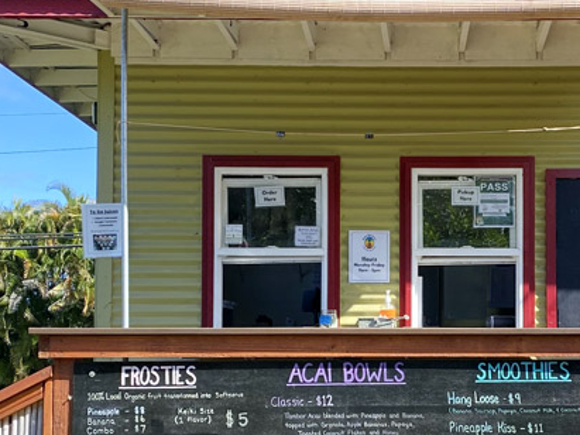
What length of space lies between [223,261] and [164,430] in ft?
6.99

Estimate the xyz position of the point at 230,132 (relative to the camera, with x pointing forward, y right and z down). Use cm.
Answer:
(656, -38, -56)

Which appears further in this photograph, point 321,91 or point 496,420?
point 321,91

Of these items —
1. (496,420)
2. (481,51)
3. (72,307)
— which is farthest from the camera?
(72,307)

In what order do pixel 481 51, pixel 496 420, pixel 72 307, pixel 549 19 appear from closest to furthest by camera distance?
pixel 496 420 < pixel 549 19 < pixel 481 51 < pixel 72 307

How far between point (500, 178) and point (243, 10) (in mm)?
2180

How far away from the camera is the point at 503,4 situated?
16.1ft

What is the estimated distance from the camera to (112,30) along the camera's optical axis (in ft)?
20.7

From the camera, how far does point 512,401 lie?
4.23 meters

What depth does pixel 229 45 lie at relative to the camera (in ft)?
21.0

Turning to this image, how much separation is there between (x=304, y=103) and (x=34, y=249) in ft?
67.8

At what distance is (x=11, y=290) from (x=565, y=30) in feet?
72.1

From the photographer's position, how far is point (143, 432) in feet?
14.5

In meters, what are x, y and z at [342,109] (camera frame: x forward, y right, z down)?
(6.50, 0.36, -0.72)

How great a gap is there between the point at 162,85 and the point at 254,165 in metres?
0.82

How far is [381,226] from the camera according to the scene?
6.35 metres

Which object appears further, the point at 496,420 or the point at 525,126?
the point at 525,126

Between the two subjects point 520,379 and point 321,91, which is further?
point 321,91

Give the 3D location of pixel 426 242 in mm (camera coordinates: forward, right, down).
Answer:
(6319, 916, 163)

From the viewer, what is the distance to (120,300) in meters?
6.34

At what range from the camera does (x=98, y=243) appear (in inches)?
231

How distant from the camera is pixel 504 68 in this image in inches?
250

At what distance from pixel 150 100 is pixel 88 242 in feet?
4.09
